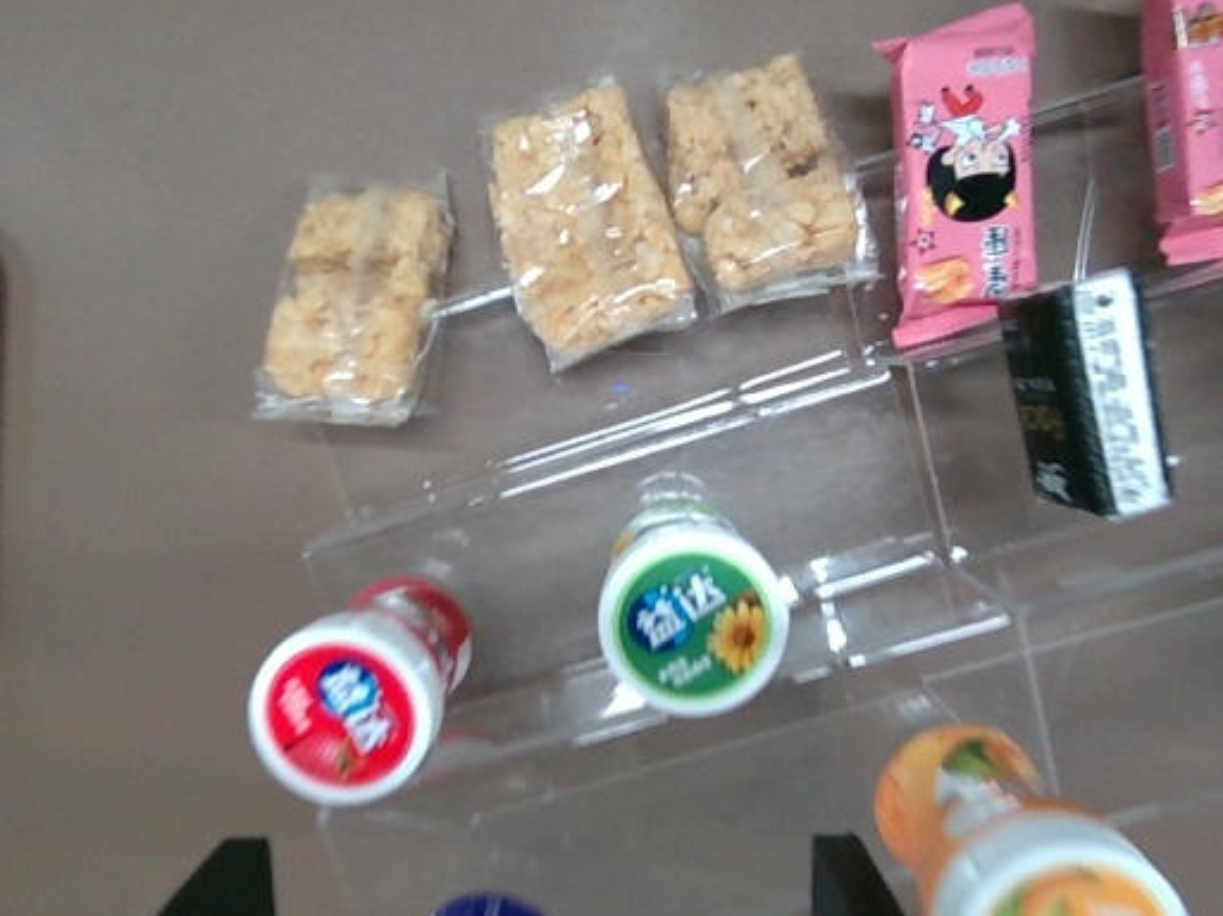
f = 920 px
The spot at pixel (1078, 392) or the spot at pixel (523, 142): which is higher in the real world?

spot at pixel (1078, 392)

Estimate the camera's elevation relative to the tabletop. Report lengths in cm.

42.9

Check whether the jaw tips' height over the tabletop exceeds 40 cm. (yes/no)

no

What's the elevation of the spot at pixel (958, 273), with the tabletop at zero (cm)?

6.4

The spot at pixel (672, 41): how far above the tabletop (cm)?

0.0

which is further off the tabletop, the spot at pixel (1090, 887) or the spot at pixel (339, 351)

spot at pixel (1090, 887)

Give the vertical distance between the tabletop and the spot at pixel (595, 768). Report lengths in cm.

0.0

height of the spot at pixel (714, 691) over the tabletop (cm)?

16.8

